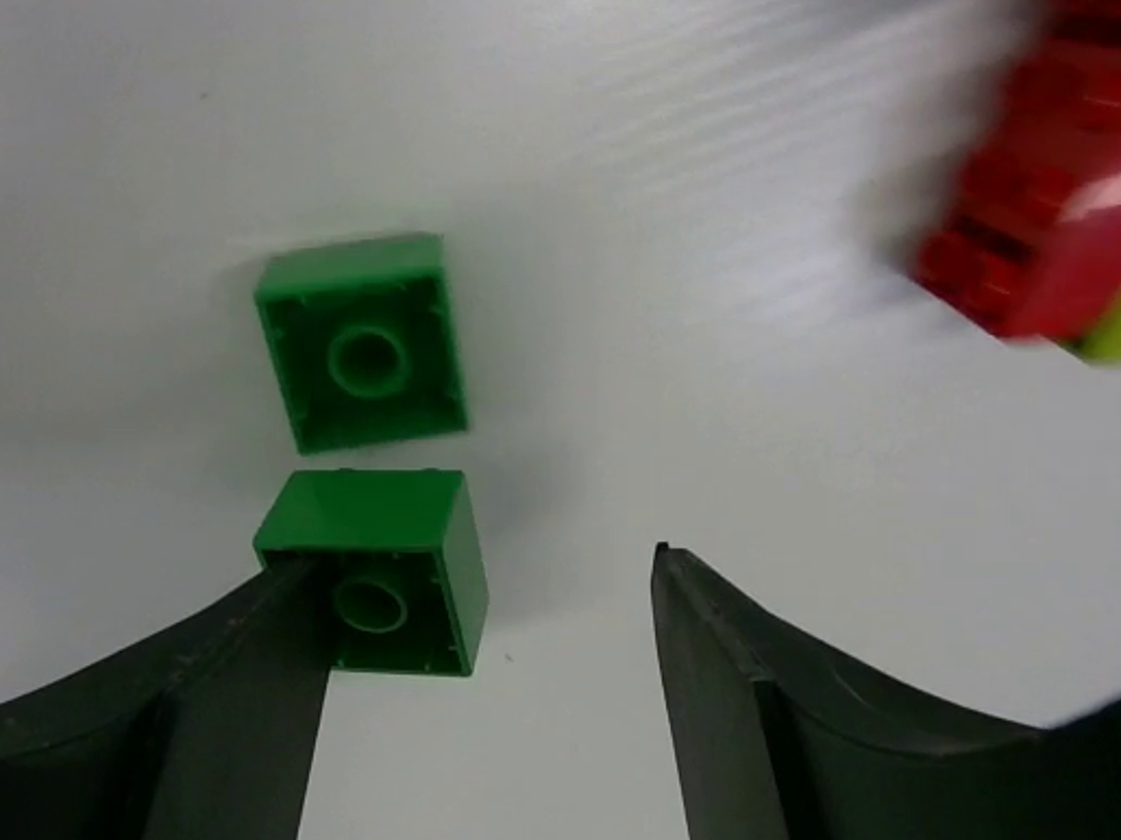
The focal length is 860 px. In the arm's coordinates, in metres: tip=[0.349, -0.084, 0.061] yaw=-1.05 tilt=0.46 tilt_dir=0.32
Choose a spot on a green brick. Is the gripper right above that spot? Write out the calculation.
Green brick: at (403, 597)
Going straight down, the gripper lands at: (478, 452)
Error right in the picture ~ -0.016 m
Error up in the picture ~ -0.004 m
Picture right, in the arm's axes = (cos(yaw), sin(yaw)) = (cos(-1.05), sin(-1.05)) = (0.498, -0.867)
Picture up, in the arm's axes = (-sin(yaw), cos(yaw)) = (0.867, 0.498)
Move = error right * picture right + error up * picture up = -0.016 * (0.498, -0.867) + (-0.004) * (0.867, 0.498) = (-0.011, 0.012) m
Goal = tip + move = (0.349, -0.084) + (-0.011, 0.012) = (0.338, -0.072) m
Length of the move = sqrt((-0.011)**2 + 0.012**2) = 0.016 m
Lined up (within 0.02 m)? 0.016 < 0.02, so yes
